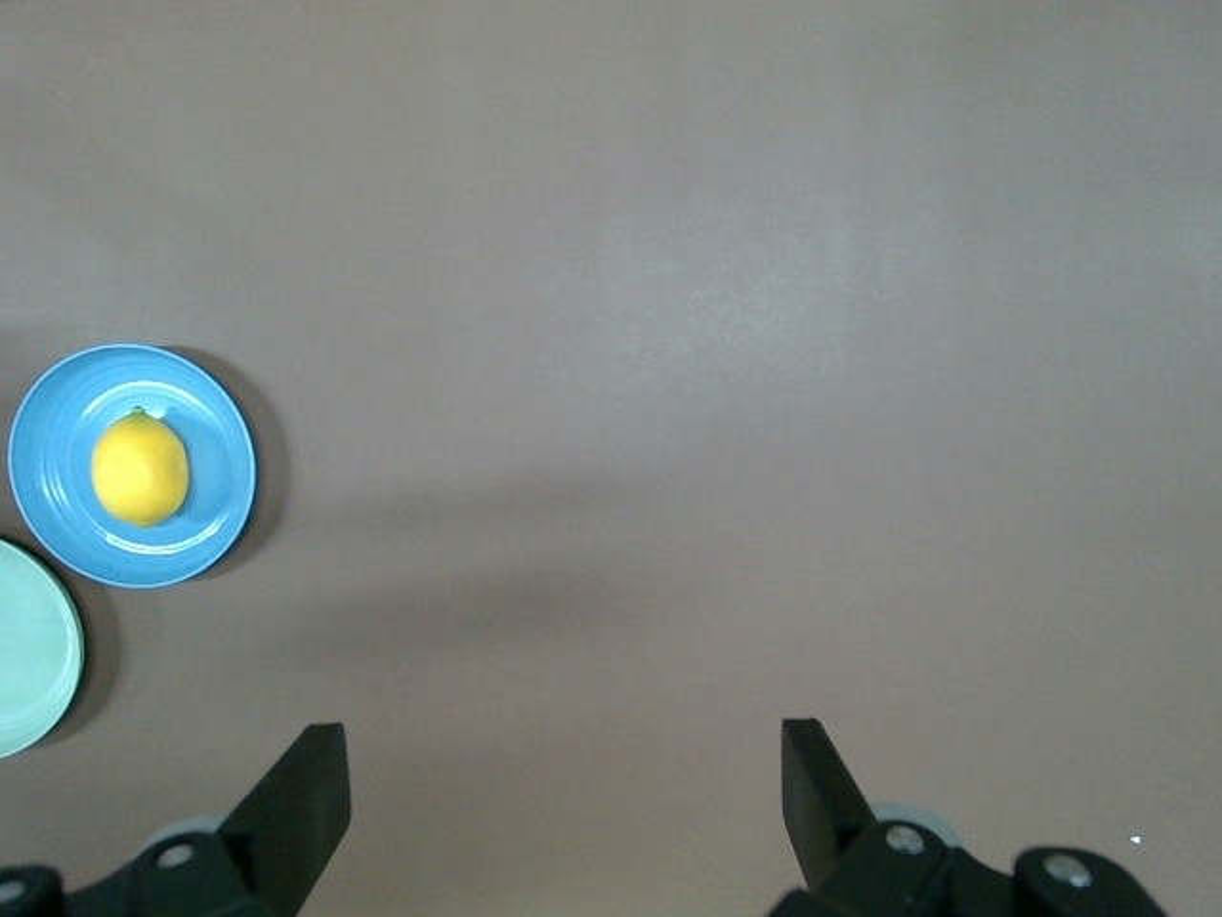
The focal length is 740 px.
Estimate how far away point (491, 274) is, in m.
0.594
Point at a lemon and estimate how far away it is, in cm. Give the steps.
Position in the image: (142, 470)
Endpoints: (103, 433), (178, 509)
Size in pixels = sqrt((178 - 103)**2 + (509 - 433)**2) = 107 px
Physical size ~ 7.7 cm
Depth = focal length * physical size / size in pixels = 740 * 7.7 / 107 = 53.3 cm
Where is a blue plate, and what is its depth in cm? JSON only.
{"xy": [216, 516], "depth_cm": 60.5}
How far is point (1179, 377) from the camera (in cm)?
60.0
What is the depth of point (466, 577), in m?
0.620
